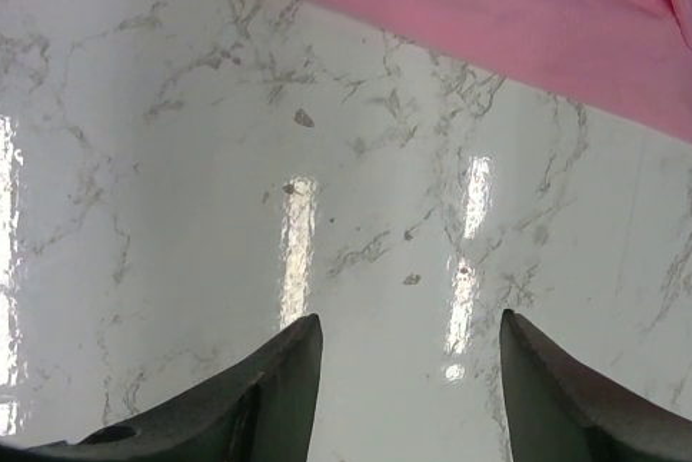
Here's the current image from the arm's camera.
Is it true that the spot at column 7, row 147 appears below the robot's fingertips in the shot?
No.

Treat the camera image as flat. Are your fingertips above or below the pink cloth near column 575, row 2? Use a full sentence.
The fingertips appear below the pink cloth near column 575, row 2 in the camera image.

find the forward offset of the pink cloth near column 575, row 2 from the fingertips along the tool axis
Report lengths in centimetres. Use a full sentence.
Along the gripper's pointing direction, the pink cloth near column 575, row 2 lies ahead of the fingertips by 23.9 cm.

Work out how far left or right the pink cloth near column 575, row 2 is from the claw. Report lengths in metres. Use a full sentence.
The TCP must translate sideways to align with the pink cloth near column 575, row 2, by 0.096 m to the right.

